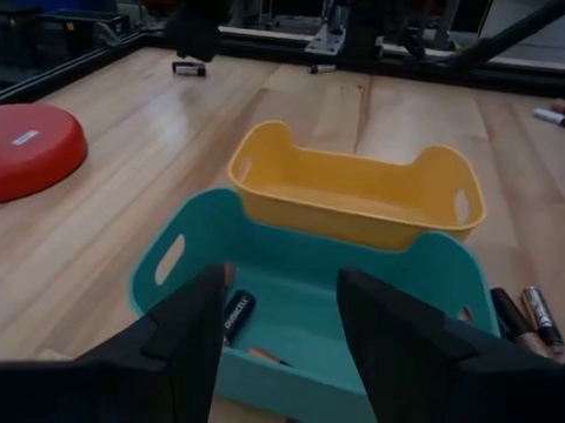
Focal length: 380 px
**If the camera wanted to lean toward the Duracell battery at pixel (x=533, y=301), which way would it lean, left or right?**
right

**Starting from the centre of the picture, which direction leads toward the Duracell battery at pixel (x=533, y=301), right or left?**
right

